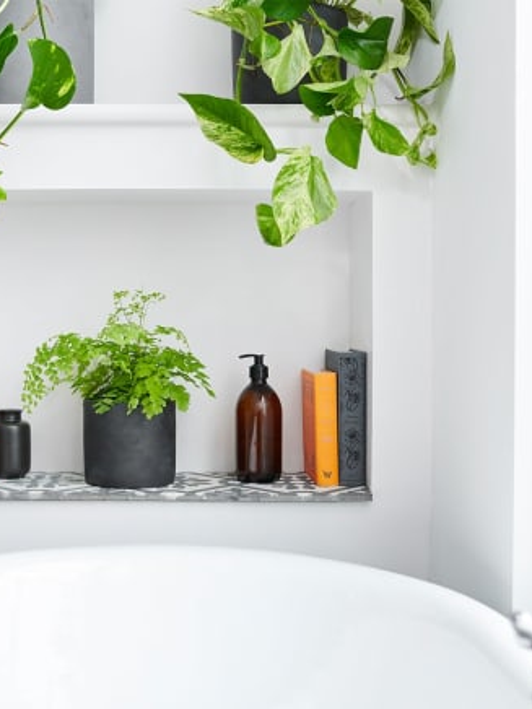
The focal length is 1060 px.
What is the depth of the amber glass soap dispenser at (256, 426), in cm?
181.2
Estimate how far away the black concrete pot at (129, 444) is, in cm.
175.6
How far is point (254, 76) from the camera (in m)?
1.739
